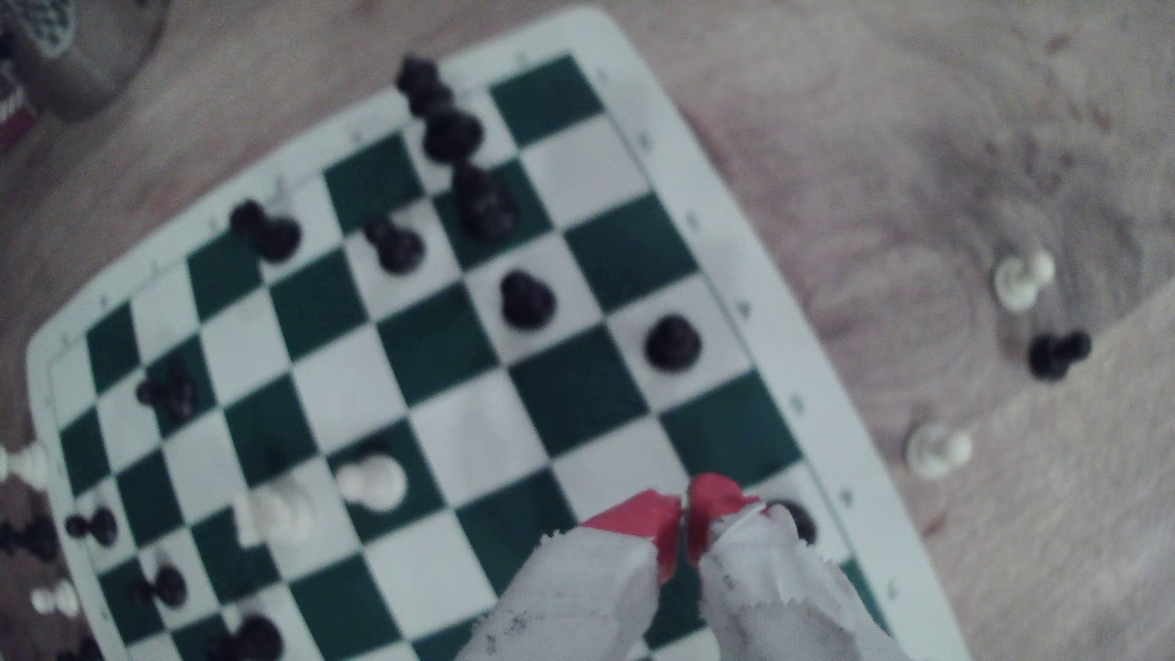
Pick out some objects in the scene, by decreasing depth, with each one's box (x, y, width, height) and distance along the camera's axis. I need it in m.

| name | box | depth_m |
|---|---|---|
| black chess piece | [423, 106, 61, 59] | 0.252 |
| black chess piece | [230, 200, 72, 64] | 0.249 |
| black chess piece | [364, 217, 61, 58] | 0.248 |
| green and white chessboard | [28, 9, 940, 652] | 0.247 |
| black chess piece | [452, 163, 67, 79] | 0.246 |
| black chess piece | [136, 370, 61, 52] | 0.241 |
| black chess piece | [500, 270, 57, 60] | 0.233 |
| black chess piece | [65, 507, 53, 40] | 0.233 |
| black chess piece | [645, 313, 57, 59] | 0.229 |
| white chess piece | [31, 579, 49, 40] | 0.229 |
| white chess piece | [335, 454, 73, 58] | 0.228 |
| white chess piece | [994, 250, 62, 63] | 0.227 |
| black chess piece | [129, 566, 59, 42] | 0.226 |
| white chess piece | [233, 482, 83, 66] | 0.222 |
| black chess piece | [1029, 330, 63, 51] | 0.221 |
| white chess piece | [905, 422, 69, 58] | 0.213 |

